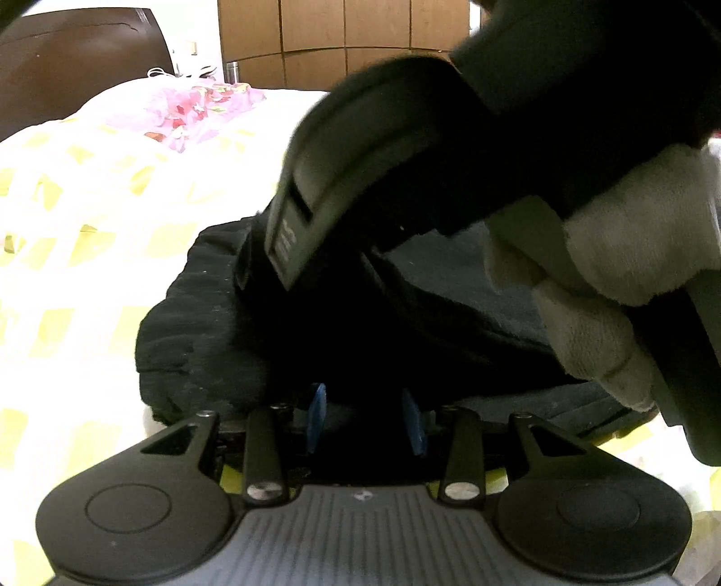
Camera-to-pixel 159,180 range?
0.330 metres, roughly.
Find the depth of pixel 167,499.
Looks like 0.050 metres.
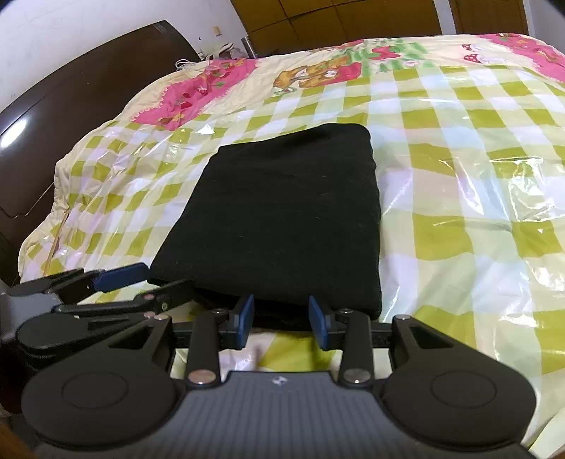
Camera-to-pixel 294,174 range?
0.268 metres, roughly.
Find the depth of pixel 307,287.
Looks like 0.177 metres.
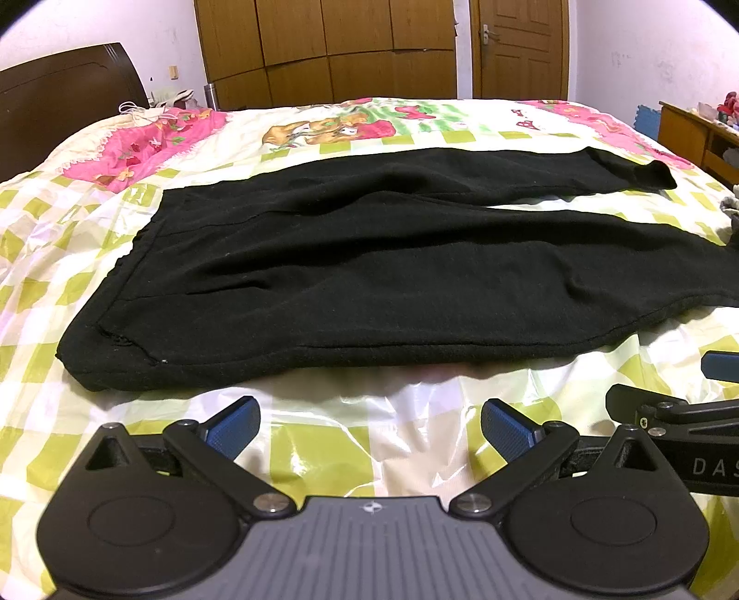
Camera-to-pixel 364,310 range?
0.233 metres, roughly.
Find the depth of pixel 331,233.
Looks like 0.295 metres.
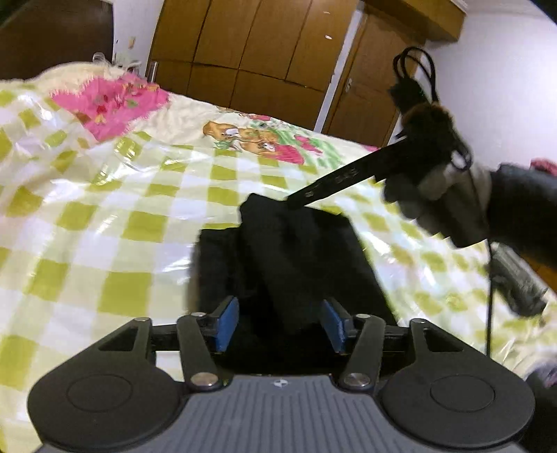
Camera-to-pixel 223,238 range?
0.306 metres, roughly.
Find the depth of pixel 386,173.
Looks like 0.219 metres.
